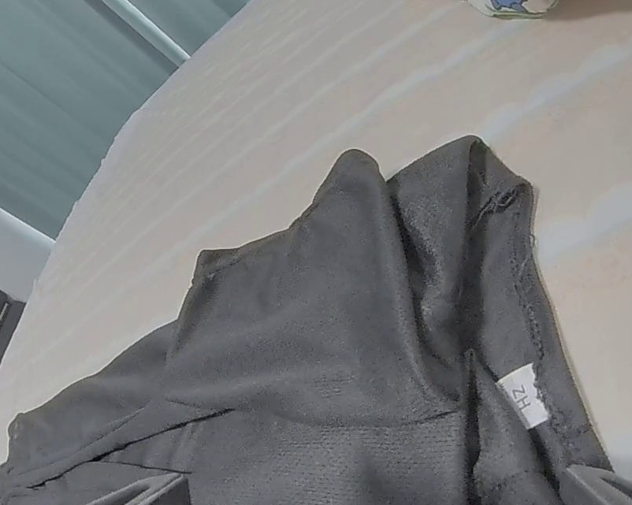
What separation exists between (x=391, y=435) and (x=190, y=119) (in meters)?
0.626

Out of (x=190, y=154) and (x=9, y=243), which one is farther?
(x=9, y=243)

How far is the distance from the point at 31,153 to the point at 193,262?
218.4 cm

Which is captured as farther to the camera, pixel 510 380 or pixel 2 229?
pixel 2 229

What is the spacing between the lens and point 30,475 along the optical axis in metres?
0.328

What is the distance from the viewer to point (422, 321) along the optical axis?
128 mm

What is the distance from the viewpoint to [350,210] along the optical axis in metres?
0.175

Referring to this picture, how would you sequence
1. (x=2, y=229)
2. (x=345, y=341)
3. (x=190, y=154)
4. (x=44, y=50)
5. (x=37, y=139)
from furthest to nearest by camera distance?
(x=2, y=229) → (x=37, y=139) → (x=44, y=50) → (x=190, y=154) → (x=345, y=341)

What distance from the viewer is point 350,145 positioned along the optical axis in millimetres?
254

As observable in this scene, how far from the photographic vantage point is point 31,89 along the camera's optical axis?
1.645m

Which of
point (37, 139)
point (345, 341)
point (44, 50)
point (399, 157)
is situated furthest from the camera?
point (37, 139)

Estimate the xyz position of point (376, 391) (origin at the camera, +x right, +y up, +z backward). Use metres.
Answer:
(0.019, -0.044, -0.125)

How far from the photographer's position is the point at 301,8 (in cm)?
58.6

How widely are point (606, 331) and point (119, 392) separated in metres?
0.299

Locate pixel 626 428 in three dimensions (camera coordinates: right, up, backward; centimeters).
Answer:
(8.4, -4.8, -8.6)

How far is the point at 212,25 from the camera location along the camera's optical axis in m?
1.460

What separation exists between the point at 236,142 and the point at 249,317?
260mm

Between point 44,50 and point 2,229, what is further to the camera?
point 2,229

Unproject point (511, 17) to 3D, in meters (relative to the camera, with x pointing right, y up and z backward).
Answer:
(0.116, 0.147, -0.215)

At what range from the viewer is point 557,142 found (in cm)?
14.9

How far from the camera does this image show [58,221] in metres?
2.293

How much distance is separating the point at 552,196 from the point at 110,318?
42.0cm

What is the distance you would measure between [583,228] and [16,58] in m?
2.177
